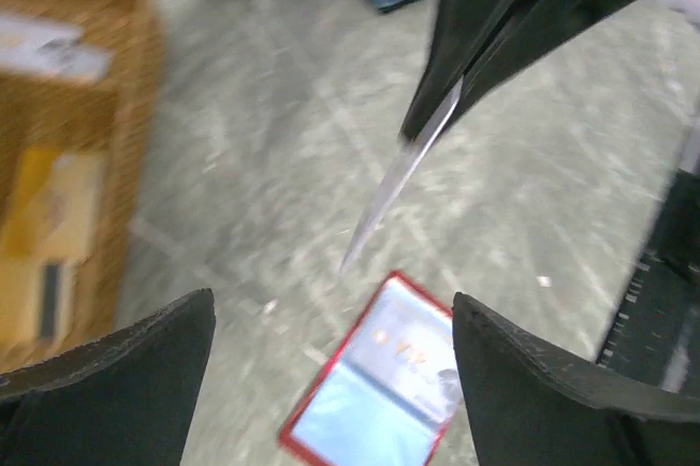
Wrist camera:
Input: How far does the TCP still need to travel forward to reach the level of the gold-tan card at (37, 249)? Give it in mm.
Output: roughly 118 millimeters
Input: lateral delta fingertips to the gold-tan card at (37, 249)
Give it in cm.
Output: left by 21.4 centimeters
